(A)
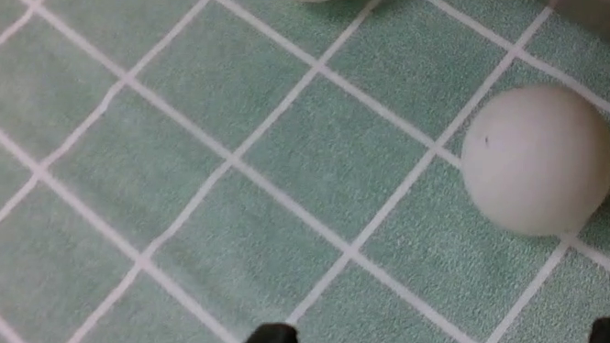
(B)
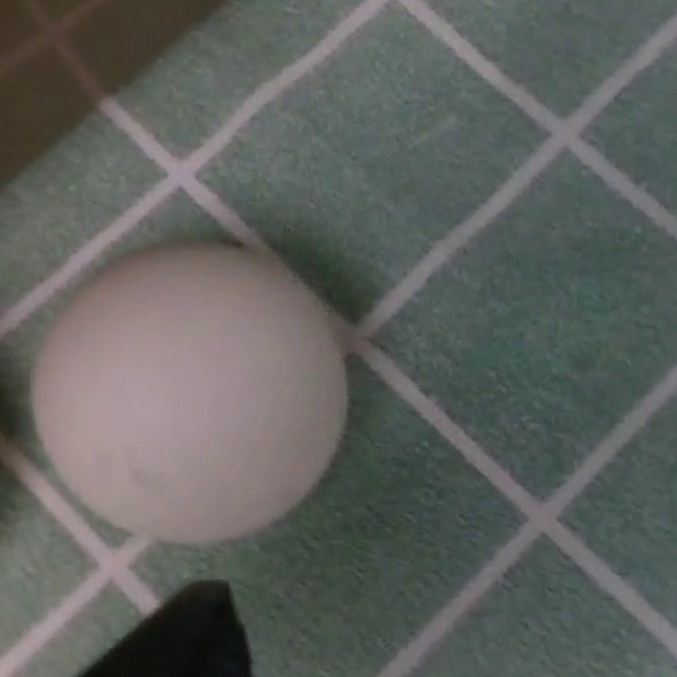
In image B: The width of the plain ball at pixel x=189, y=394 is 4.1 centimeters.
